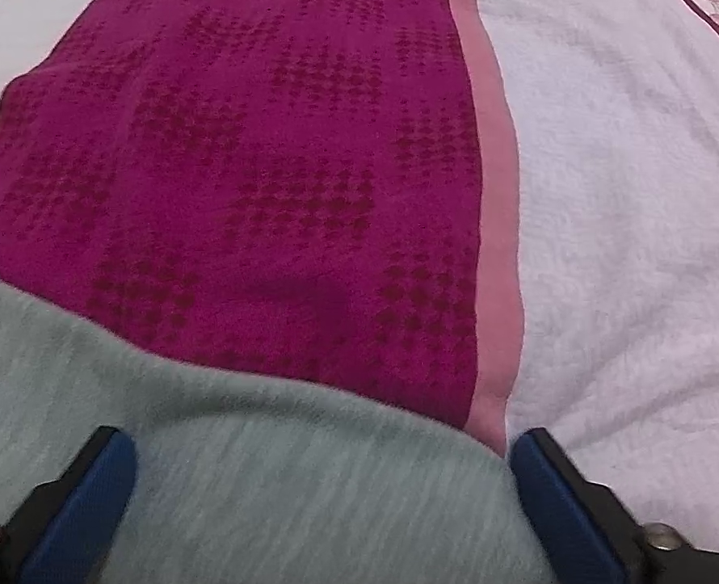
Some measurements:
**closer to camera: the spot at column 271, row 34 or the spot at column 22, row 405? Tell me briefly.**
That's the spot at column 22, row 405.

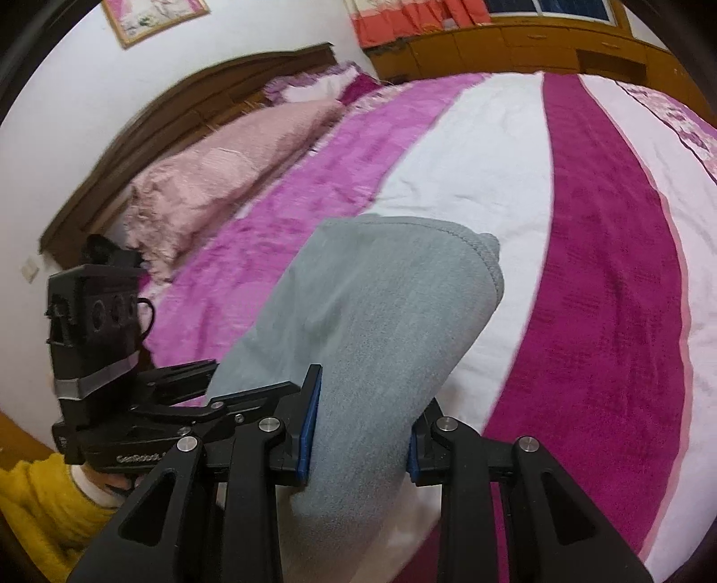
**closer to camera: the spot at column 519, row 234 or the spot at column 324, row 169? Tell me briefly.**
That's the spot at column 519, row 234.

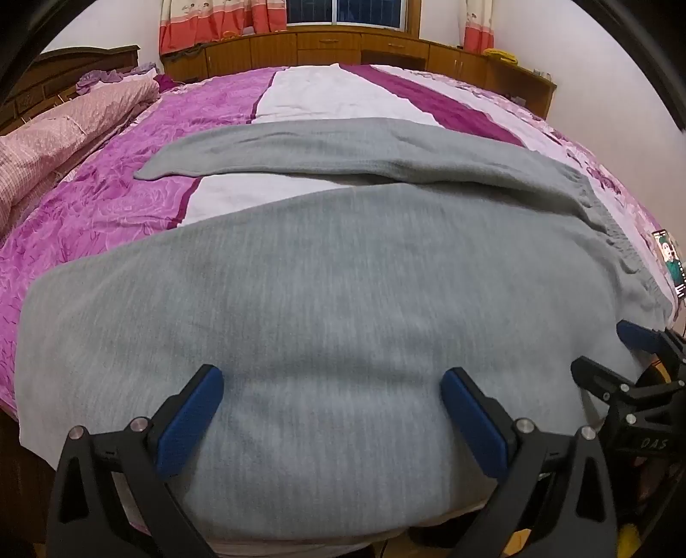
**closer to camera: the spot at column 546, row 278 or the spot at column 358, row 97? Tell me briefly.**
That's the spot at column 546, row 278.

